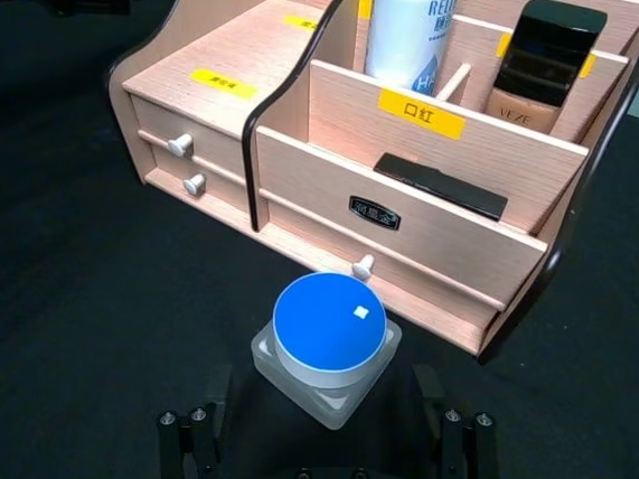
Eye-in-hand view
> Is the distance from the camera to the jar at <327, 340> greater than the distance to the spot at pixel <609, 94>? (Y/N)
N
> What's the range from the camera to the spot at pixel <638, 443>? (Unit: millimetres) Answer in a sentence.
From where the picture was taken, the spot at pixel <638, 443> is about 228 mm away.
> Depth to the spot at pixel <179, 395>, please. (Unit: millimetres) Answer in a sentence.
The spot at pixel <179, 395> is at a depth of 234 mm.
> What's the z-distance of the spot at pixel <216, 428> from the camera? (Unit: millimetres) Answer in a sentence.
In camera coordinates, the spot at pixel <216, 428> has a depth of 133 mm.
